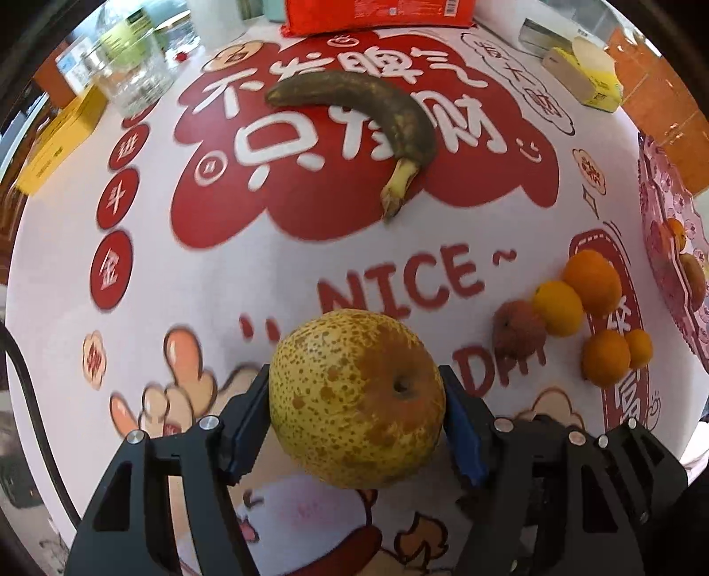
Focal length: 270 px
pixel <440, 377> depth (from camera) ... 0.098 m.
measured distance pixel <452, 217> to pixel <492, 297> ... 0.054 m.
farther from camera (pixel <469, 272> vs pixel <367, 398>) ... Pixel <469, 272>.
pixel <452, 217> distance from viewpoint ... 0.152 m.
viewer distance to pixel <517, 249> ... 0.150 m.
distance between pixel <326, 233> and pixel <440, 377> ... 0.096 m.
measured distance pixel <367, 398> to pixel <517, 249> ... 0.140 m.
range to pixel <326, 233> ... 0.148 m.
